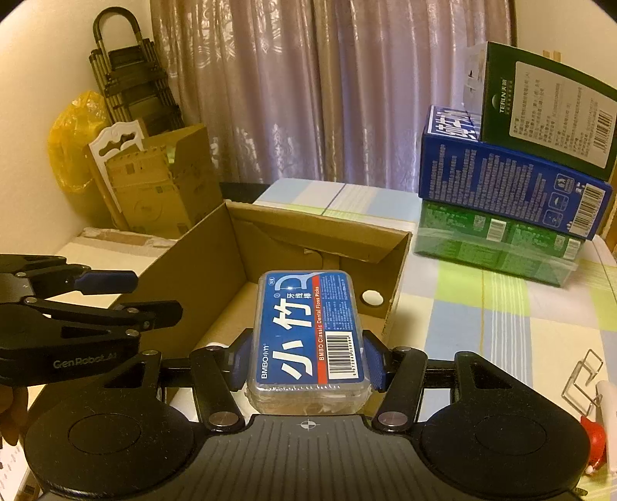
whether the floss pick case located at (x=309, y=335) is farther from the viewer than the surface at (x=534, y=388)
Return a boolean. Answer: false
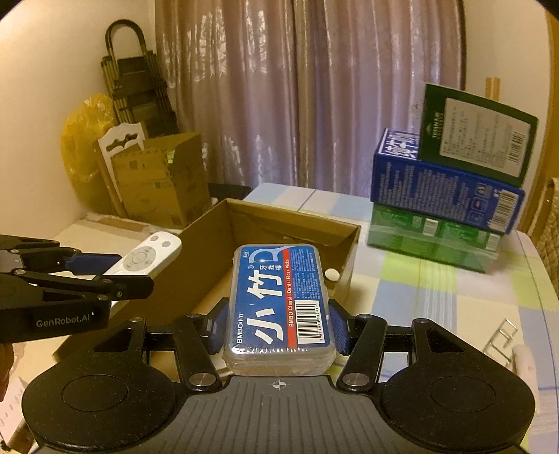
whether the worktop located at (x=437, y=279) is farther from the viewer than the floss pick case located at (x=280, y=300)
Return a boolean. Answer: true
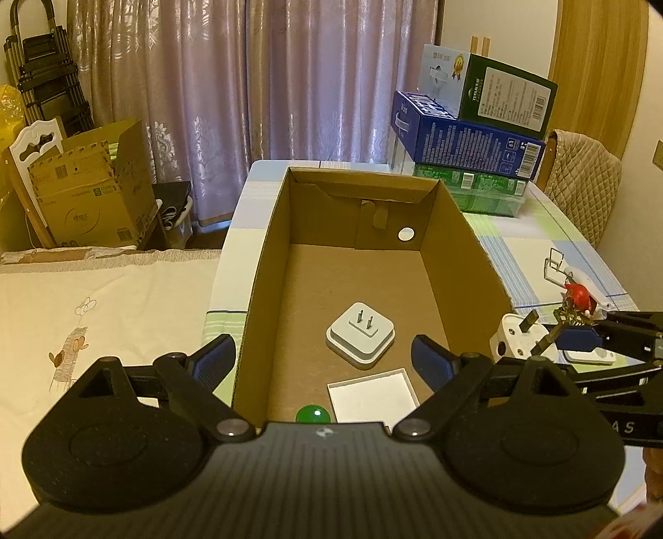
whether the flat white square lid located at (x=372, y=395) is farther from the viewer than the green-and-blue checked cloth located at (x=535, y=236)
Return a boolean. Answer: false
